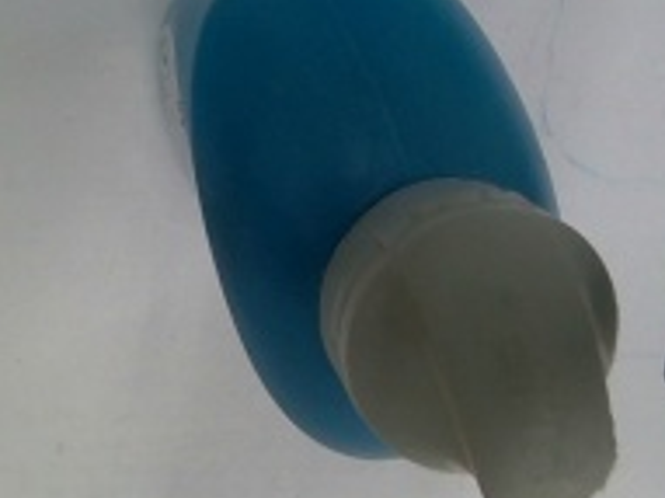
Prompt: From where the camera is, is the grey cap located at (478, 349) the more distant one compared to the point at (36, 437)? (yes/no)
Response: No.

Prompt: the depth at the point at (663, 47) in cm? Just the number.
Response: 29.7

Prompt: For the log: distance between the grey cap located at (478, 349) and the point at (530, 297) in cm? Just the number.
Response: 0.8

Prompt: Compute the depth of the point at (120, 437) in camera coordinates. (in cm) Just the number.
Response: 28.5

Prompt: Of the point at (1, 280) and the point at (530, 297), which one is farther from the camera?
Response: point at (1, 280)

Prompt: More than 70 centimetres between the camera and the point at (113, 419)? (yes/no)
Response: No.

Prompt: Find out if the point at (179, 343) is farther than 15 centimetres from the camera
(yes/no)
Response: Yes.

